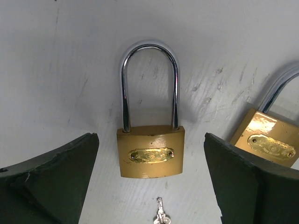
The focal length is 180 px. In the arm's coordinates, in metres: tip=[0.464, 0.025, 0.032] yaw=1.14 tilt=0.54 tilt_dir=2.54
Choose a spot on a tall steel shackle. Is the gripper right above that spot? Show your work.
Tall steel shackle: pixel (176, 100)
Going straight down, the gripper lands at: (149, 135)
Error right in the picture ≈ 0.023 m
Error up in the picture ≈ 0.027 m
Picture right, in the arm's axes = (cos(yaw), sin(yaw)) = (cos(1.14), sin(1.14)) = (0.418, 0.909)
Picture up, in the arm's axes = (-sin(yaw), cos(yaw)) = (-0.909, 0.418)
Move = error right × picture right + error up × picture up = 0.023 × (0.418, 0.909) + 0.027 × (-0.909, 0.418) = (-0.015, 0.032) m
Goal = tip + move = (0.464, 0.025) + (-0.015, 0.032) = (0.449, 0.057) m
Distance to move = √((-0.015)² + 0.032²) = 0.035 m
Lined up (within 0.02 m)? 0.035 ≥ 0.02, so no
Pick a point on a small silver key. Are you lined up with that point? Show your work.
Small silver key: pixel (160, 216)
Going straight down, the gripper lands at: (149, 135)
Error right in the picture ≈ 0.014 m
Error up in the picture ≈ -0.110 m
Picture right, in the arm's axes = (cos(yaw), sin(yaw)) = (cos(1.14), sin(1.14)) = (0.418, 0.909)
Picture up, in the arm's axes = (-sin(yaw), cos(yaw)) = (-0.909, 0.418)
Move = error right × picture right + error up × picture up = 0.014 × (0.418, 0.909) + (-0.110) × (-0.909, 0.418) = (0.106, -0.033) m
Goal = tip + move = (0.464, 0.025) + (0.106, -0.033) = (0.570, -0.008) m
Distance to move = √(0.106² + (-0.033)²) = 0.111 m
Lined up (within 0.02 m)? 0.111 ≥ 0.02, so no
